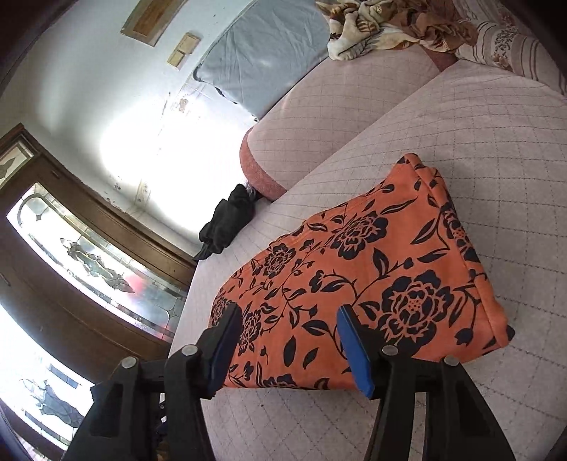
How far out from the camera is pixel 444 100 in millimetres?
257

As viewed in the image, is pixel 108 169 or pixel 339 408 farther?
pixel 108 169

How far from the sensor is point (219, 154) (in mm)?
916

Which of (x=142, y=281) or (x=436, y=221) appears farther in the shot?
(x=142, y=281)

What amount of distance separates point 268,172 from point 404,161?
0.480 m

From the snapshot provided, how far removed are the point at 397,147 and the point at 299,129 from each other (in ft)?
1.047

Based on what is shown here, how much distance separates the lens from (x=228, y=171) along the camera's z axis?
0.982 meters

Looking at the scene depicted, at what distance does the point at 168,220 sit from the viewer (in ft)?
4.118

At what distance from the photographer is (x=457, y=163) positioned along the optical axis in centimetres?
20.1

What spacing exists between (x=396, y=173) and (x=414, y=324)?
7.61 inches

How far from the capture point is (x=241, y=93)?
0.604 meters

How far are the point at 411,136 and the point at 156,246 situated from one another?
139.8 cm

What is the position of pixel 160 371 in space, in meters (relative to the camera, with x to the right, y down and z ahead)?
(-0.049, 0.047, 0.064)

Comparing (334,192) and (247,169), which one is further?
(247,169)

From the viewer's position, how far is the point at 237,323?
0.102m

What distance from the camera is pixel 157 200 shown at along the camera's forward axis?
114.2 cm

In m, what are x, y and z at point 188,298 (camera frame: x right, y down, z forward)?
(-0.410, 0.205, 0.824)

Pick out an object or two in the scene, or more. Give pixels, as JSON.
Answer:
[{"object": "wooden glass-paned door", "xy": [96, 255]}, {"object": "grey cushion", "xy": [262, 53]}]
